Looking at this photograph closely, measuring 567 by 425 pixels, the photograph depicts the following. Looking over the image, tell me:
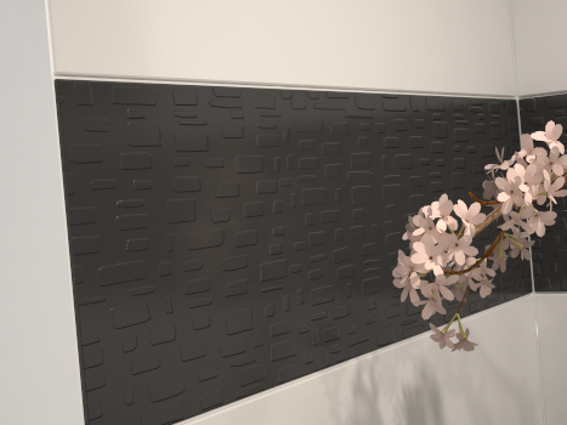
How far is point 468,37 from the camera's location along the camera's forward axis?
4.58 feet

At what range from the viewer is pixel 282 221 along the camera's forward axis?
3.34 feet

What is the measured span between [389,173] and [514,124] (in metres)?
0.38

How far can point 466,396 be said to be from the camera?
1.33 m

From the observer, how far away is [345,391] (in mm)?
1093

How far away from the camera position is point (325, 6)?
1.10 m

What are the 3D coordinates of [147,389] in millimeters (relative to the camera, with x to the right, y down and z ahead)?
(-106, 138, 849)

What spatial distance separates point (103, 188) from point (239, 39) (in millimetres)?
231

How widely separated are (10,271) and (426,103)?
2.04ft

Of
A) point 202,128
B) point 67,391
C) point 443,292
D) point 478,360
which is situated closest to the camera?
point 67,391

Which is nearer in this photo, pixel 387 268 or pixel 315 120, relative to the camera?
pixel 315 120

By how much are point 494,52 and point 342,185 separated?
46 cm

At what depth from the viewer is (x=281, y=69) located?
1030 millimetres

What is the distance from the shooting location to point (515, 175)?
1.02 metres

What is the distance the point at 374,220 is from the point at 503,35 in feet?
1.53

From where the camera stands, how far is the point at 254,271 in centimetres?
98

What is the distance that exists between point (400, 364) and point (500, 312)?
0.29m

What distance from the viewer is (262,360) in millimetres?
979

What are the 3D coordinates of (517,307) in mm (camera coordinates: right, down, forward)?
(323, 131, 1480)

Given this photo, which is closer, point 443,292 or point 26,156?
point 26,156

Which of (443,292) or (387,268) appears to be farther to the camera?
(387,268)

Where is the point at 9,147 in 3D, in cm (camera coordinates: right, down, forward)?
(-21, -5, 82)

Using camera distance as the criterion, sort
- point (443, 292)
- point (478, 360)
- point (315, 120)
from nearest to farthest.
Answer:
point (443, 292), point (315, 120), point (478, 360)
